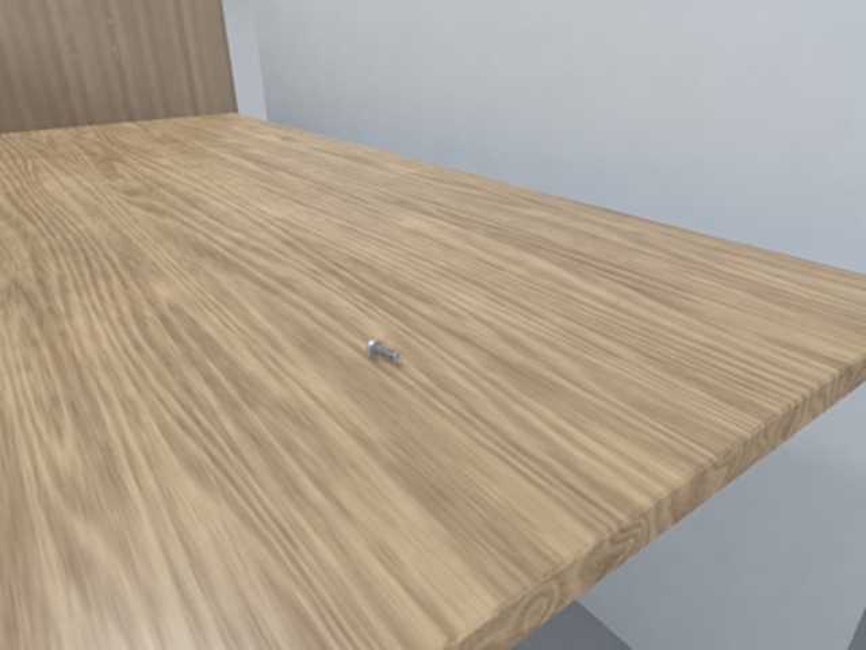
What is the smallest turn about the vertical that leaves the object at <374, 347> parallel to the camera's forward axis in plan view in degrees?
Around 52 degrees

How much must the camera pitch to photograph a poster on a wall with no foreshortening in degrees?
Around 26 degrees

